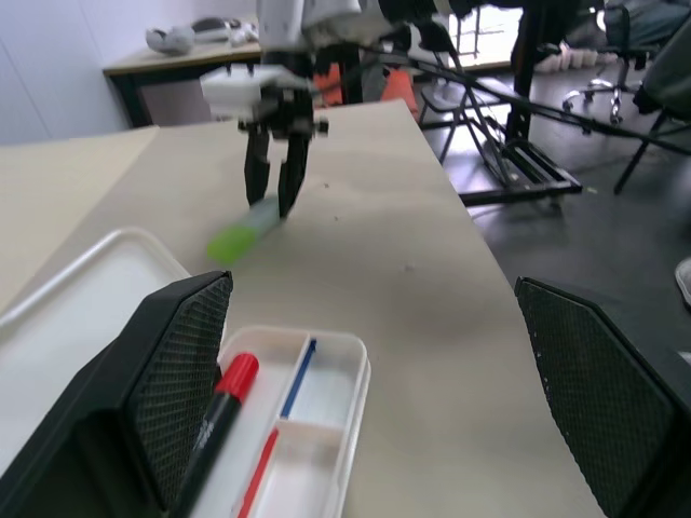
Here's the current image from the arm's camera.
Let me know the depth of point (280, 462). Approx. 20.4 centimeters
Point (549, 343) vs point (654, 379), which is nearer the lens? Point (654, 379)
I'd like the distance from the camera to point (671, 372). Approx. 6.1 centimeters
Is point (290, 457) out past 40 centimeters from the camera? No
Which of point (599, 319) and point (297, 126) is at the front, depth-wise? Point (599, 319)
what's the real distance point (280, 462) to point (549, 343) Approx. 15.8 centimeters
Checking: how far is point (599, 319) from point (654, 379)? Approx. 1.4 centimeters
